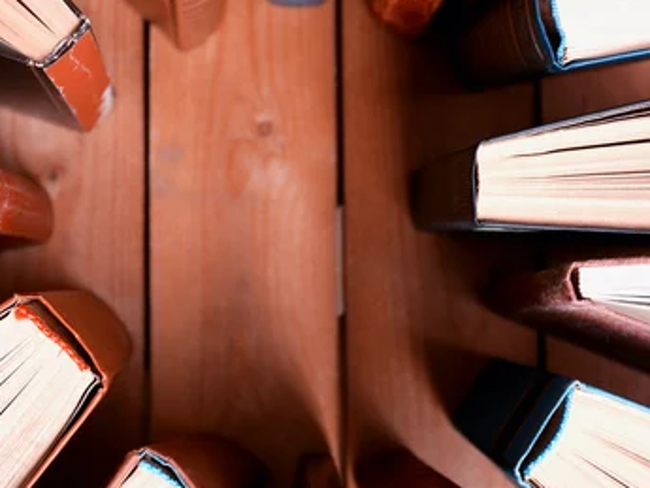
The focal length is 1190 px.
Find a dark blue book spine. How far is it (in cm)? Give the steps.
Pixel: (511, 411)
Edges: (479, 447), (545, 374)
Size in pixels = √((545 − 479)² + (447 − 374)²) = 98 px
Physical size ≈ 4.7 cm
Distance = focal length × physical size ÷ size in pixels = 1190 × 4.7 ÷ 98 = 57.1 cm
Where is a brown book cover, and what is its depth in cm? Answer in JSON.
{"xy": [507, 36], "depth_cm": 54.9}
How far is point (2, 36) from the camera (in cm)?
53.4
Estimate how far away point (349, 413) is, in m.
0.656
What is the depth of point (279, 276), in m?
0.660
